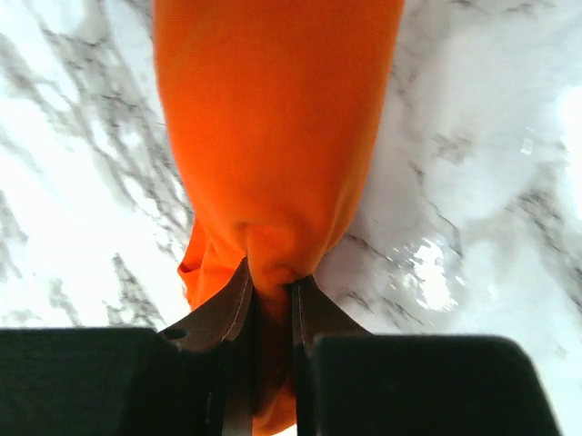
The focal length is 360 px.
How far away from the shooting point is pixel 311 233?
116 mm

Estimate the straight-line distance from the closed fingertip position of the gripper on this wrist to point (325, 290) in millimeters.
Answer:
67

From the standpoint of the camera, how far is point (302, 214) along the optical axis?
4.50 inches

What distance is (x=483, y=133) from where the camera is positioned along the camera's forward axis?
0.152 metres

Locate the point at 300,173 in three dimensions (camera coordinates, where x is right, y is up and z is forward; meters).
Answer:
(0.002, 0.015, 0.114)

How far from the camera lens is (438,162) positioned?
0.532 ft

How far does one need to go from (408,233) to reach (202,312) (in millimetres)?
121

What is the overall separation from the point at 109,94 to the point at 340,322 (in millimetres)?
211

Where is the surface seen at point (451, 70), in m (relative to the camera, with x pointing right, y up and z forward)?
(0.067, 0.064, 0.149)

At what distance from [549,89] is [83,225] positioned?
0.297m

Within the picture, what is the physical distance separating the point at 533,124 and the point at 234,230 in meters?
0.128

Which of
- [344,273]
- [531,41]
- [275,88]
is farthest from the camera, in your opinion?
[344,273]

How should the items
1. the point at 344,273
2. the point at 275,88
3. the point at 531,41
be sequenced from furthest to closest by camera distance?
the point at 344,273, the point at 531,41, the point at 275,88

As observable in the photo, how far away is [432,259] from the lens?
0.178 m

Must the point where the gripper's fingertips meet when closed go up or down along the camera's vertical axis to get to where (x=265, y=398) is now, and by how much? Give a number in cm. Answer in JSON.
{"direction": "down", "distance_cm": 3.6}

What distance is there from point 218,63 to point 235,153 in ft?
0.096

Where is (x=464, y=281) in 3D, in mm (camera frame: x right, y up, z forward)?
(85, -29, 176)

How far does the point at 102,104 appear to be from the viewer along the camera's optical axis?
22.3cm

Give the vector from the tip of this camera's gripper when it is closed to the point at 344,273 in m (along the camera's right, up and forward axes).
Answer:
(0.035, -0.010, 0.050)

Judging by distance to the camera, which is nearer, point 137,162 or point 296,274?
point 296,274

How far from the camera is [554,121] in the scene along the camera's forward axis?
0.141 metres

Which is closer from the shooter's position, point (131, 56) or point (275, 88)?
point (275, 88)

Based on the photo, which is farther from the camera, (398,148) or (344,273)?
(344,273)

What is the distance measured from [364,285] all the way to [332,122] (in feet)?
0.353

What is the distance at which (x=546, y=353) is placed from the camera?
0.566 ft

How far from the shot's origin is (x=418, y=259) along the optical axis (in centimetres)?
18.1

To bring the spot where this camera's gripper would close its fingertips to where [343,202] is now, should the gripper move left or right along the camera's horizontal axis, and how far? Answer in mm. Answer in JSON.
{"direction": "right", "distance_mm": 24}
